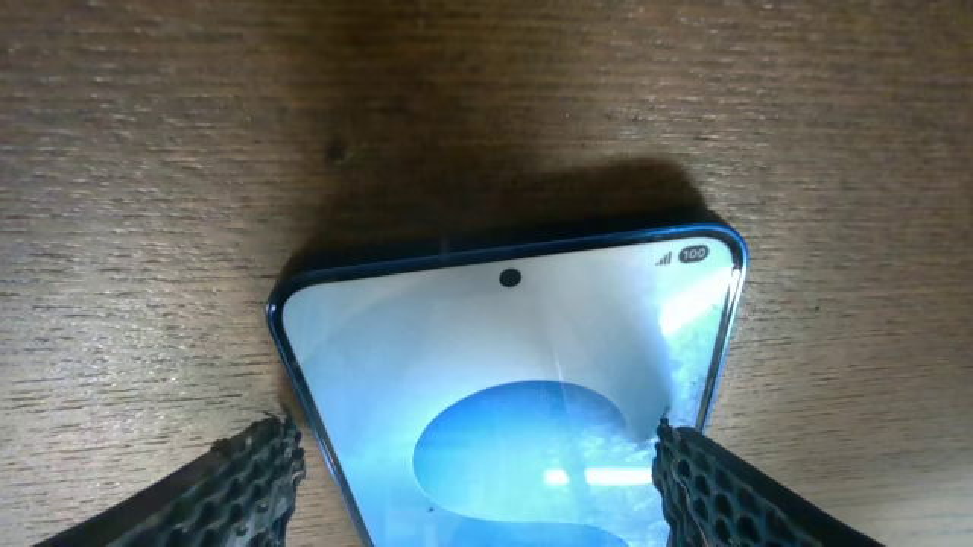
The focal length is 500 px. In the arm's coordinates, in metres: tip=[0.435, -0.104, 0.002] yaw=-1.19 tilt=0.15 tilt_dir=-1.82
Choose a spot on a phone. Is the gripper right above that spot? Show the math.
Phone: at (494, 356)
Spot straight below the gripper: (481, 440)
Gap right in the picture ~ 0.002 m
Gap up in the picture ~ 0.022 m
Picture right, in the arm's axes = (cos(yaw), sin(yaw)) = (cos(-1.19), sin(-1.19)) = (0.372, -0.928)
Picture up, in the arm's axes = (-sin(yaw), cos(yaw)) = (0.928, 0.372)
Move = gap right * picture right + gap up * picture up = 0.002 * (0.372, -0.928) + 0.022 * (0.928, 0.372) = (0.021, 0.006) m
New position = tip + move = (0.435, -0.104) + (0.021, 0.006) = (0.456, -0.098) m
Distance to move = sqrt(0.021**2 + 0.006**2) = 0.022 m
Lined up (within 0.02 m)? 0.022 >= 0.02, so no
